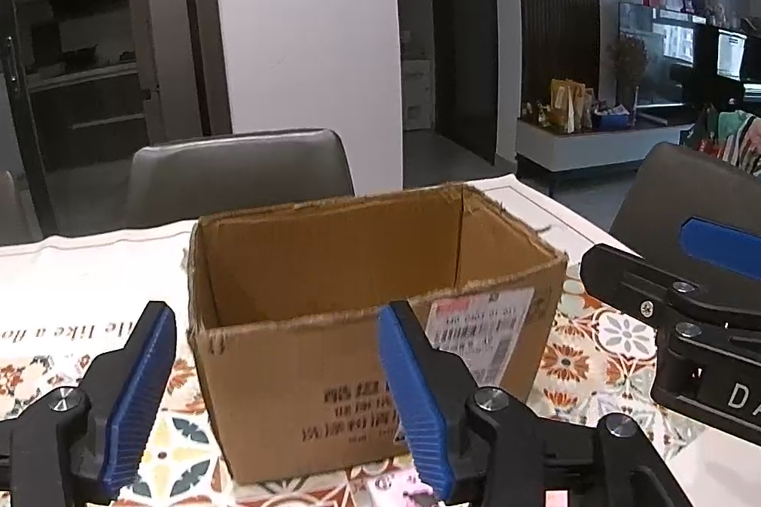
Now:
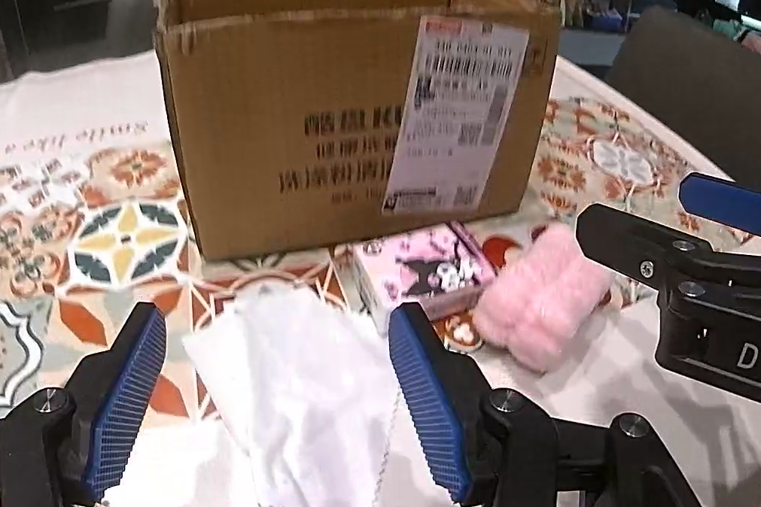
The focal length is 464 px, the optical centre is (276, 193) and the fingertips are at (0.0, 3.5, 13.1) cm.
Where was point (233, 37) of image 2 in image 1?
[259, 339]
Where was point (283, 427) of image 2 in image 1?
out of view
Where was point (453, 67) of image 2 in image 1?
[460, 334]
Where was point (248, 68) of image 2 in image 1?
[272, 361]
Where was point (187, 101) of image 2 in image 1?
[218, 383]
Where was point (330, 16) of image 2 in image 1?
[348, 317]
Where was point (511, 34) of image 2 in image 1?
[516, 295]
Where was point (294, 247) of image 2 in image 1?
[315, 471]
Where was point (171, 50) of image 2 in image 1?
[203, 350]
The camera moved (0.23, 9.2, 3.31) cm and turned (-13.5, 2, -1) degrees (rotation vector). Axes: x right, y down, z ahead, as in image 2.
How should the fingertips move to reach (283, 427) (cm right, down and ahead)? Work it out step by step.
Match in image 1: out of view, so can't triangulate
Depth: about 19.7 cm
Right of the camera: about 0.3 cm
Down from the camera: about 10.9 cm
From the fingertips = (right, down, depth) - fingertips = (0.3, 10.9, 19.7) - (0.0, 3.5, 13.1) = (0.3, 7.4, 6.6) cm
Would the fingertips close on that exact spot? no
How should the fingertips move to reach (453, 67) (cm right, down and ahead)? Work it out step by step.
Match in image 1: (460, 334)
Lens distortion: too large to triangulate
Depth: about 23.1 cm
Right of the camera: about 9.5 cm
Down from the camera: about -6.8 cm
From the fingertips = (right, down, depth) - fingertips = (9.5, -6.8, 23.1) - (0.0, 3.5, 13.1) = (9.5, -10.3, 10.0) cm
Would the fingertips close on that exact spot? no
